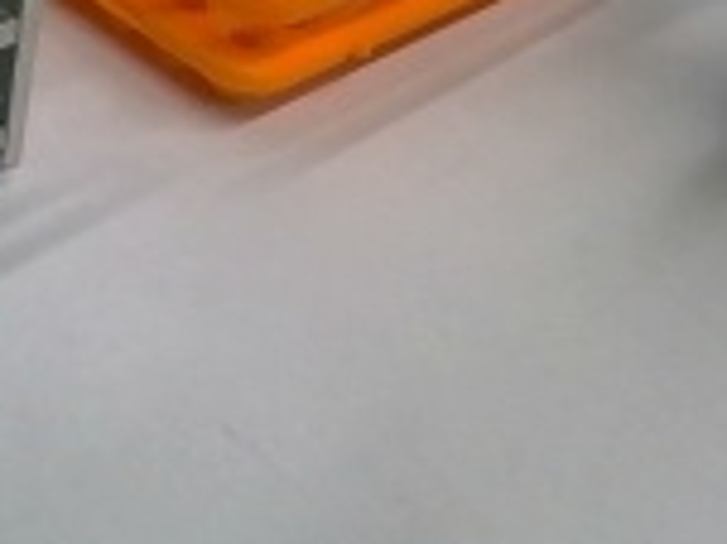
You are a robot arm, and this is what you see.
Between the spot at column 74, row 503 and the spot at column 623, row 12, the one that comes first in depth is the spot at column 74, row 503.
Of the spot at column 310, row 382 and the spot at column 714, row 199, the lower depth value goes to the spot at column 310, row 382.
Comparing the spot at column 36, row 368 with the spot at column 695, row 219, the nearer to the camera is the spot at column 36, row 368.
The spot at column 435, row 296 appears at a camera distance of 27 centimetres.
